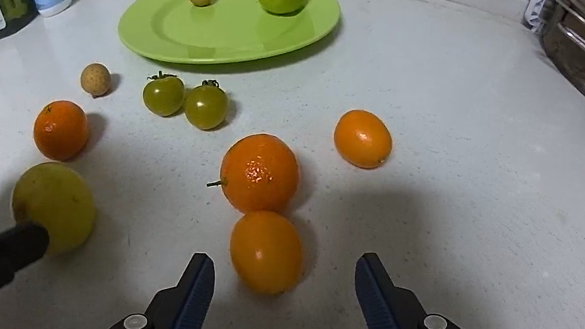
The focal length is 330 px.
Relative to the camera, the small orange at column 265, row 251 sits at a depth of 131 millimeters.
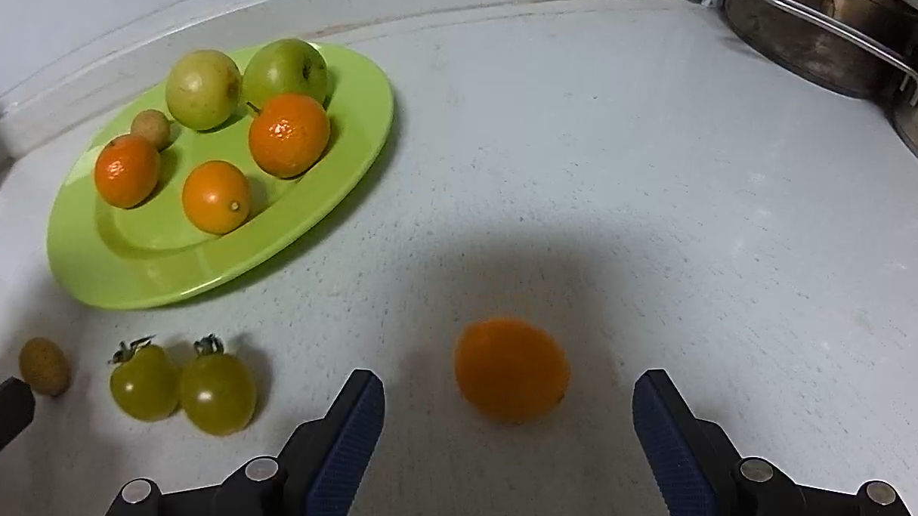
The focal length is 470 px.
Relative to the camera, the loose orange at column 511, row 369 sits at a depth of 132 millimeters.
